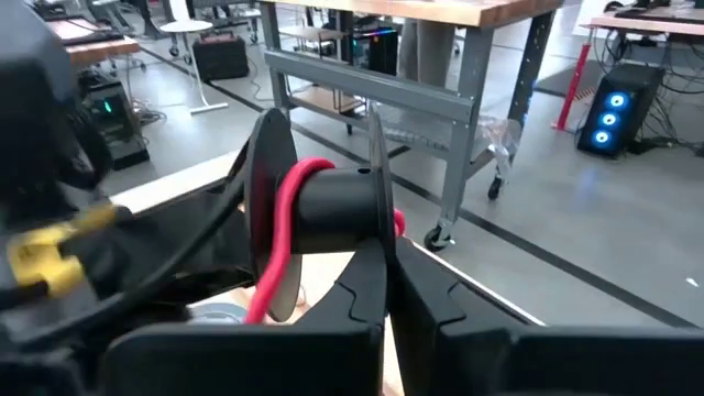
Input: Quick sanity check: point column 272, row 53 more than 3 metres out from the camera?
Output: No
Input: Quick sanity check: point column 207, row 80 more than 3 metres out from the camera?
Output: Yes
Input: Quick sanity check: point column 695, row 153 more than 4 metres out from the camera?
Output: No
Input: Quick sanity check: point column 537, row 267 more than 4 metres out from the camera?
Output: No
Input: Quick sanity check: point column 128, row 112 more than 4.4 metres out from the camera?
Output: No
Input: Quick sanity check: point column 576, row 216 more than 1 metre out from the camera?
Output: Yes
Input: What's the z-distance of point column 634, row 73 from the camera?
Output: 2.22 metres
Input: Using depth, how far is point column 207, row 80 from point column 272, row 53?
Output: 2.28 metres
